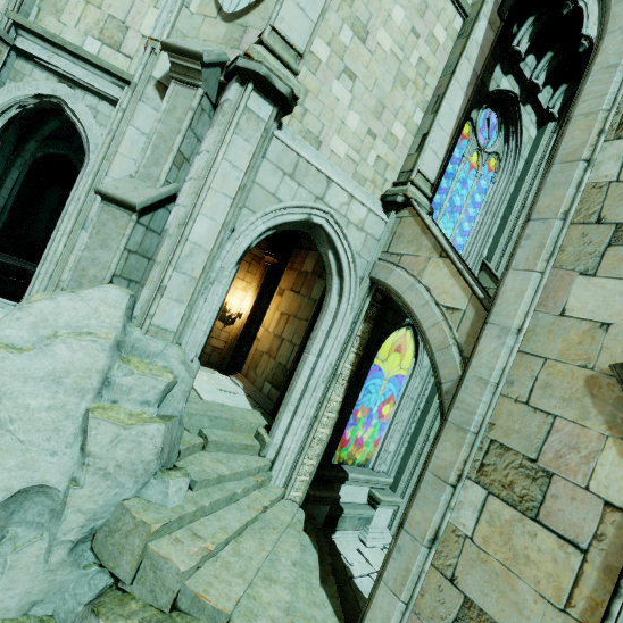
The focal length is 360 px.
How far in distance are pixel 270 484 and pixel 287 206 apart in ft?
19.5

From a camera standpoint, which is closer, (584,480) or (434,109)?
(584,480)

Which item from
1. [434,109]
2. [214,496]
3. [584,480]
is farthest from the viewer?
[434,109]

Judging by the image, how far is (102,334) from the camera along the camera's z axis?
5.17 m

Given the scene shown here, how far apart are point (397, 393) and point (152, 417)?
7312mm

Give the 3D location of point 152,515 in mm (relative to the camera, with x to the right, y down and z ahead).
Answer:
(-2247, 2890, 5084)

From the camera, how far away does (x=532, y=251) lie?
18.4 feet

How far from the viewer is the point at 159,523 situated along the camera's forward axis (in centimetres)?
498

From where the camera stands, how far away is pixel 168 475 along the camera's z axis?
551 cm

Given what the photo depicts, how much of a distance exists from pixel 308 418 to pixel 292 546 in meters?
2.44

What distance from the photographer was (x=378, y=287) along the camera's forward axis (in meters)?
8.21

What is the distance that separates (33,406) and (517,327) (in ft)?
22.0

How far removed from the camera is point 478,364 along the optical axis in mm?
5641

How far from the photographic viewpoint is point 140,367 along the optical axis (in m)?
5.44

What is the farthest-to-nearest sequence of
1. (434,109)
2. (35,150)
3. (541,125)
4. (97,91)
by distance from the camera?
(35,150) > (541,125) > (97,91) > (434,109)

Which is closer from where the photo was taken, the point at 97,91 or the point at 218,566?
the point at 218,566

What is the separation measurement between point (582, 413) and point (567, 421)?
0.19 m

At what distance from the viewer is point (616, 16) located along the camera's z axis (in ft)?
19.5

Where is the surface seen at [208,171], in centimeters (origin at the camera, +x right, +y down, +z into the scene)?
(-167, -226, 590)

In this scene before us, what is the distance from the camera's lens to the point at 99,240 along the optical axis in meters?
5.77

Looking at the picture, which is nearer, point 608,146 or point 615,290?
point 615,290

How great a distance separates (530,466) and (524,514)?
0.58 m

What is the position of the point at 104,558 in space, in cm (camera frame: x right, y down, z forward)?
(-295, 351, 508)
